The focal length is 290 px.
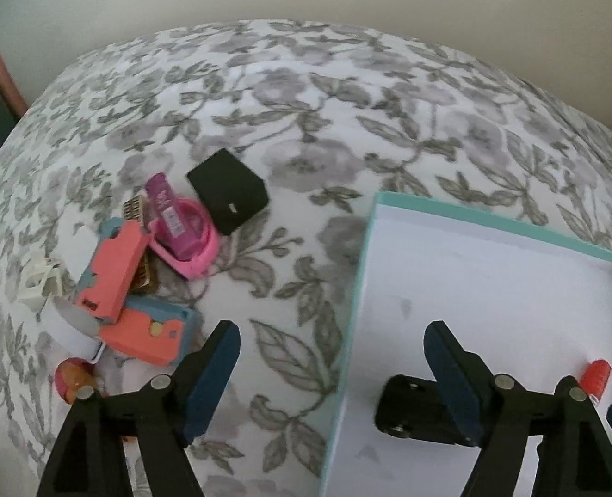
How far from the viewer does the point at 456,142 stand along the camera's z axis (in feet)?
0.735

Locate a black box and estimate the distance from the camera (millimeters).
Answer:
[226,192], 182 millimeters

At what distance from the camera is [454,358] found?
3.15 inches

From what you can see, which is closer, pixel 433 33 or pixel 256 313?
pixel 256 313

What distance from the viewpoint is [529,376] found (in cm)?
14.1

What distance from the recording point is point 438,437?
115 mm

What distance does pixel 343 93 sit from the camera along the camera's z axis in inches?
9.90

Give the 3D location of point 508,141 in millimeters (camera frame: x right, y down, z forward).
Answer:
(204, -112, 221)

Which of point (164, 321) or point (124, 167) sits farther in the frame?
point (124, 167)

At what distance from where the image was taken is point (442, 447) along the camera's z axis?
5.18 inches

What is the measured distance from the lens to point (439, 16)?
0.284 meters

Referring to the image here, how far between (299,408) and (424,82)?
1.107ft

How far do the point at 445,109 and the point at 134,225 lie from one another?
0.293 metres

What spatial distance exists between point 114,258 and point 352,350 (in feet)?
0.543

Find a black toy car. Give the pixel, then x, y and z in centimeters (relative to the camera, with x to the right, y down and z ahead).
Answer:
(404,412), at (4.9, 8.5, 12.3)

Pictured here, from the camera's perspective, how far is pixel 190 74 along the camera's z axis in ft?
0.978

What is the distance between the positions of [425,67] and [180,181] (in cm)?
30.9

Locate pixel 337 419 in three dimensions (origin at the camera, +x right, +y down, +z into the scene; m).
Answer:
(0.017, 0.101, 0.146)

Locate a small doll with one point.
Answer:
[72,377]

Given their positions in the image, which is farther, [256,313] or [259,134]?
[259,134]
